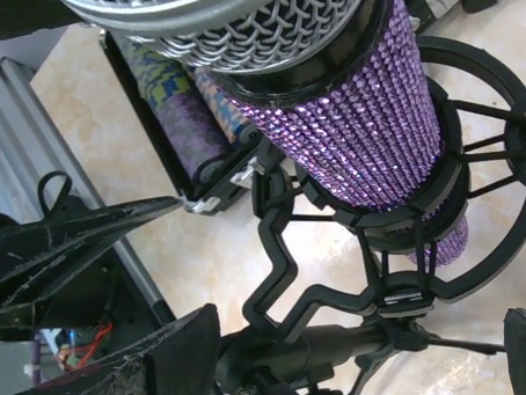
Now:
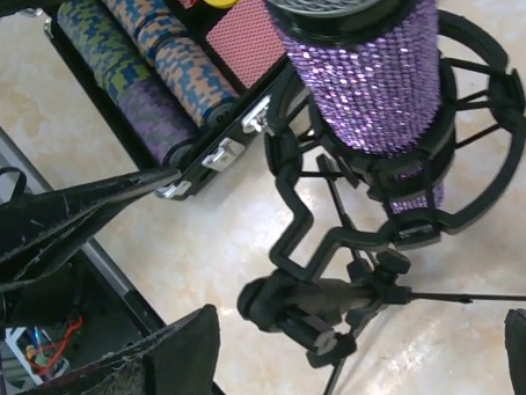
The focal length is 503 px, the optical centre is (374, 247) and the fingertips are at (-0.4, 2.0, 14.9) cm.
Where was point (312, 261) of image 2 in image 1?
[286, 320]
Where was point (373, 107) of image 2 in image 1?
[340, 166]
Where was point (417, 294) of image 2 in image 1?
[434, 341]
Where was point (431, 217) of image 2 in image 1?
[422, 282]
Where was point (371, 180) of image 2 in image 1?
[356, 235]
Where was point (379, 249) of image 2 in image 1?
[364, 312]
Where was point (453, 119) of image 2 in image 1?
[458, 170]
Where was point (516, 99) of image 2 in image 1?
out of view
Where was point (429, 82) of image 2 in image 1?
[414, 137]
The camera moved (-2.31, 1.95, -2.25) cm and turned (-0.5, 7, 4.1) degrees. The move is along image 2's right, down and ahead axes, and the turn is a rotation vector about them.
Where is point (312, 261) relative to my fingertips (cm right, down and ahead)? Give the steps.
Match in image 1: (286, 320)
Lens distortion: small
Without the rotation = (286, 320) rotated by (0.5, -7, -4.1) degrees = (227, 326)
Disparity in x = 227 − 312 = -85 px
Pixels from centre = 227 − 374 = -147 px
Depth = (focal length × move right − pixels from centre × move ahead) ÷ disparity = (503 × (-2.31) − (-147) × (-2.25)) ÷ (-85) = (-1161.93 − 330.75) ÷ (-85) = -1492.68 ÷ (-85) = 17.6 cm
Right of the camera = (x − centre x) × depth ÷ focal length = (312 − 374) × 17.6 ÷ 503 = -2.2 cm
Down from the camera = (y − centre y) × depth ÷ focal length = (261 − 247) × 17.6 ÷ 503 = 0.5 cm
From the fingertips = (right, down, depth) − fingertips = (-2.2, 0.5, 17.6) − (-0.4, 2.0, 14.9) = (-1.8, -1.5, 2.7) cm
Is that point where the fingertips would close? no
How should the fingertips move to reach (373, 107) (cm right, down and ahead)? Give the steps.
Match in image 1: (340, 166)
Lens distortion: small
Without the rotation = (340, 166) rotated by (0.5, -7, -4.1) degrees = (271, 165)
Disparity in x = 271 − 373 = -102 px
Pixels from centre = 271 − 374 = -103 px
Depth = (focal length × move right − pixels from centre × move ahead) ÷ disparity = (503 × (-2.31) − (-103) × (-2.25)) ÷ (-102) = (-1161.93 − 231.75) ÷ (-102) = -1393.68 ÷ (-102) = 13.7 cm
Right of the camera = (x − centre x) × depth ÷ focal length = (373 − 374) × 13.7 ÷ 503 = 0.0 cm
Down from the camera = (y − centre y) × depth ÷ focal length = (107 − 247) × 13.7 ÷ 503 = -3.8 cm
From the fingertips = (right, down, depth) − fingertips = (0.0, -3.8, 13.7) − (-0.4, 2.0, 14.9) = (0.4, -5.8, -1.2) cm
Is that point where the fingertips would close? no
